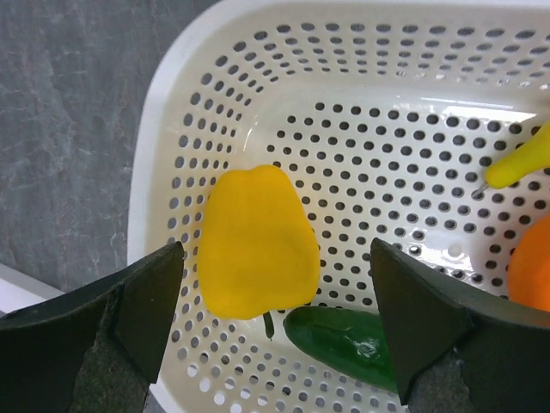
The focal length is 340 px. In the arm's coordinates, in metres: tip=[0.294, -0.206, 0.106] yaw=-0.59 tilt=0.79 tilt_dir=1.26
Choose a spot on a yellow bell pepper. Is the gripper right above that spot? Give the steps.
Yellow bell pepper: pixel (259, 249)
Where the gripper would land: (294, 233)
Gap right in the image ≈ -0.017 m
Gap up in the image ≈ -0.008 m
Image right, in the arm's axes = (cos(yaw), sin(yaw)) = (cos(-0.59), sin(-0.59)) = (0.831, -0.556)
Image up, in the arm's axes = (-sin(yaw), cos(yaw)) = (0.556, 0.831)
Move = gap right × image right + gap up × image up = -0.017 × (0.831, -0.556) + (-0.008) × (0.556, 0.831) = (-0.019, 0.003) m
Target = tip + move = (0.294, -0.206) + (-0.019, 0.003) = (0.275, -0.203) m
Distance to move = √((-0.019)² + 0.003²) = 0.019 m
Lined up (within 0.02 m)? 0.019 < 0.02, so yes
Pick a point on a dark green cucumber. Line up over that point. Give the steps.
Dark green cucumber: pixel (342, 339)
Where the gripper would land: (294, 233)
Gap right in the image ≈ 0.026 m
Gap up in the image ≈ -0.069 m
Image right, in the arm's axes = (cos(yaw), sin(yaw)) = (cos(-0.59), sin(-0.59)) = (0.831, -0.556)
Image up, in the arm's axes = (-sin(yaw), cos(yaw)) = (0.556, 0.831)
Move = gap right × image right + gap up × image up = 0.026 × (0.831, -0.556) + (-0.069) × (0.556, 0.831) = (-0.017, -0.072) m
Target = tip + move = (0.294, -0.206) + (-0.017, -0.072) = (0.277, -0.278) m
Distance to move = √((-0.017)² + (-0.072)²) = 0.074 m
Lined up to begin with (within 0.02 m)? 0.074 ≥ 0.02, so no
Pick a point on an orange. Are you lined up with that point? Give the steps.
Orange: pixel (529, 264)
Where the gripper would land: (294, 233)
Gap right in the image ≈ 0.120 m
Gap up in the image ≈ -0.014 m
Image right, in the arm's axes = (cos(yaw), sin(yaw)) = (cos(-0.59), sin(-0.59)) = (0.831, -0.556)
Image up, in the arm's axes = (-sin(yaw), cos(yaw)) = (0.556, 0.831)
Move = gap right × image right + gap up × image up = 0.120 × (0.831, -0.556) + (-0.014) × (0.556, 0.831) = (0.092, -0.078) m
Target = tip + move = (0.294, -0.206) + (0.092, -0.078) = (0.386, -0.284) m
Distance to move = √(0.092² + (-0.078)²) = 0.121 m
Lined up (within 0.02 m)? 0.121 ≥ 0.02, so no
